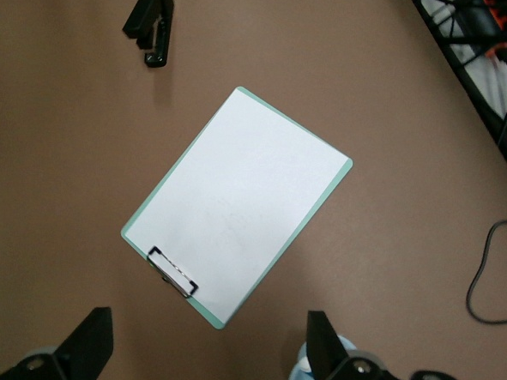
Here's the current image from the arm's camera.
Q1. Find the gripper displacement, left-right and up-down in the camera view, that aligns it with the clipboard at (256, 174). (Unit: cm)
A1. 4.6 centimetres right, 5.4 centimetres up.

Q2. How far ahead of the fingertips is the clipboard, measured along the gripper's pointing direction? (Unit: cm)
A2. 34.8 centimetres.

